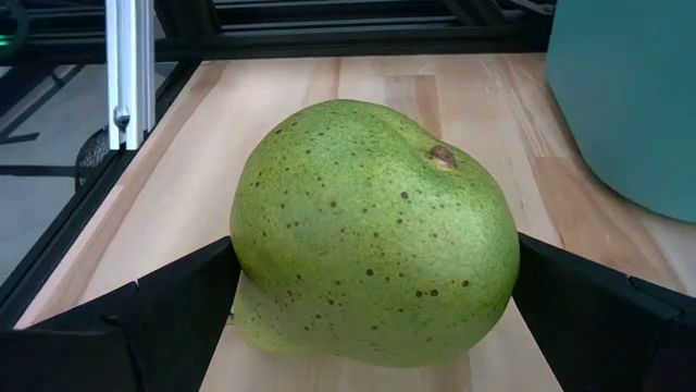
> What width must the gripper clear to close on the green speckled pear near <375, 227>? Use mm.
about 75 millimeters
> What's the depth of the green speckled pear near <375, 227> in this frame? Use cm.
about 7.9 centimeters
